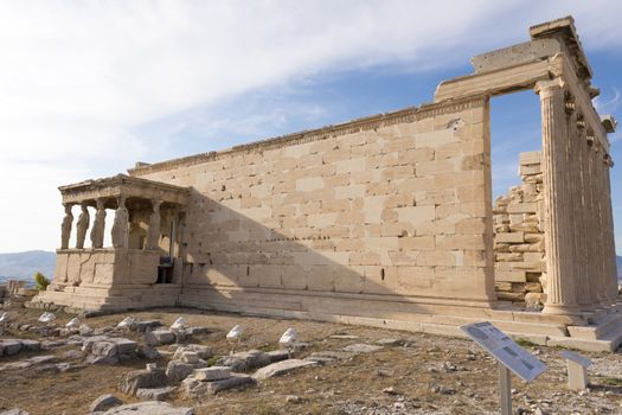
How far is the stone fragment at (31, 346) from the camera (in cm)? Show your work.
Endpoints: (22, 345), (41, 345)
True size ≈ 34.9 cm
Size in pixels = 41 - 22 = 19 px
Focal length ≈ 460 px
Depth = focal length · true size / size in pixels = 460 · 34.9 / 19 = 844.9 cm
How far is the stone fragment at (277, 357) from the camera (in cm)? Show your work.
Endpoints: (268, 357), (288, 352)
True size ≈ 33.4 cm
Size in pixels = √((288 - 268)² + (357 - 352)²) = 21 px
Depth = focal length · true size / size in pixels = 460 · 33.4 / 21 = 731.6 cm
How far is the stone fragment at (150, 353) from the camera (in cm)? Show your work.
Endpoints: (138, 350), (160, 355)
True size ≈ 38.6 cm
Size in pixels = √((160 - 138)² + (355 - 350)²) = 23 px
Depth = focal length · true size / size in pixels = 460 · 38.6 / 23 = 772.0 cm
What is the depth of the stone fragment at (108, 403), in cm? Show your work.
Endpoints: (89, 412), (121, 399)
True size ≈ 36.6 cm
Size in pixels = √((121 - 89)² + (412 - 399)²) = 35 px
Depth = focal length · true size / size in pixels = 460 · 36.6 / 35 = 481.0 cm
